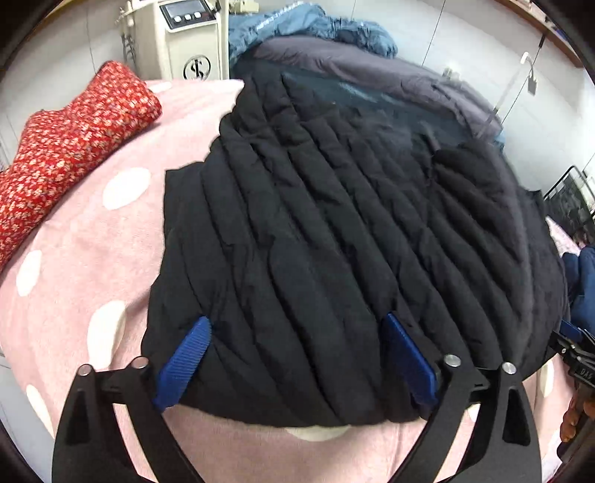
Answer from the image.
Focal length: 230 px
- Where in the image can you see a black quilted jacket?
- x=353, y=242
